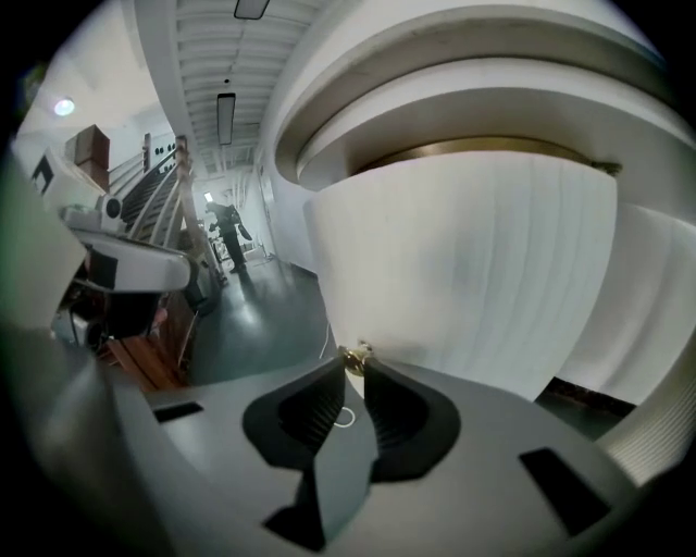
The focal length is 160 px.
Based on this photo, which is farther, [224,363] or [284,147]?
[224,363]

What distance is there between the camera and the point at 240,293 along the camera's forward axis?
193.0cm

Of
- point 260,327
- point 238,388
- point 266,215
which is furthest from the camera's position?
point 266,215

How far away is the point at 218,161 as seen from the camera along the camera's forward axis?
2.404 meters

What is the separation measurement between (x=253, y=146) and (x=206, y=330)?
334.4 cm

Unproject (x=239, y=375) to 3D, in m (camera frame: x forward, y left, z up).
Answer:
(0.759, 0.667, -0.578)

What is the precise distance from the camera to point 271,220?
2.941 meters

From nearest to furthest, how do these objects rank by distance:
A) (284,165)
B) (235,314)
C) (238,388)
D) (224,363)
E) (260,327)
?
(284,165), (238,388), (224,363), (260,327), (235,314)

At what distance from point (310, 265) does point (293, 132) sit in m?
1.908

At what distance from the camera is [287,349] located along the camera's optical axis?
935 millimetres

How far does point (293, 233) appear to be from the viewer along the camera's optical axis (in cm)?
207.5

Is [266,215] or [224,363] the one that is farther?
[266,215]

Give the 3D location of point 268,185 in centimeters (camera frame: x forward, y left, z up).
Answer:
(245.3, 149.6, 160.6)

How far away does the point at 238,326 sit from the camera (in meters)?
1.216

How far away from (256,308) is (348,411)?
136.8 cm

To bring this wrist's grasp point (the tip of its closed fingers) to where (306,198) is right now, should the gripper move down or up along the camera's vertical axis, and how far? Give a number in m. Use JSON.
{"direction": "up", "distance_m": 0.806}

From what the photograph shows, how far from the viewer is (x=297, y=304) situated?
1.461m

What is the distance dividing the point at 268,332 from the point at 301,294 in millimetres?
575

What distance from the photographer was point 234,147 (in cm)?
220.4

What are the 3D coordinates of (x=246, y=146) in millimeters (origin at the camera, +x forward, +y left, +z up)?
(2316, 2071, 2530)

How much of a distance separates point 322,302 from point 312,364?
65.1 centimetres

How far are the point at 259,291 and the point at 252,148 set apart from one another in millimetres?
2997

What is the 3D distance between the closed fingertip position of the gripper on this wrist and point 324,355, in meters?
0.868

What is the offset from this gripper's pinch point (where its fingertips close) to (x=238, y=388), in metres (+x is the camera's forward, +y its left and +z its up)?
(0.566, 0.612, -0.549)

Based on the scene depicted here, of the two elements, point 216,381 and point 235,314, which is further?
point 235,314

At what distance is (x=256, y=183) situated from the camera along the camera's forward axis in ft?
10.624
